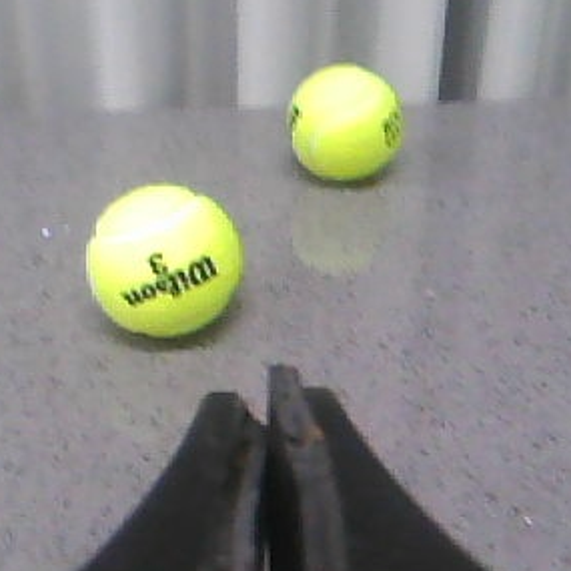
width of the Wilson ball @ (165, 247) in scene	0.067m
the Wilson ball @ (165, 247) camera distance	0.408m
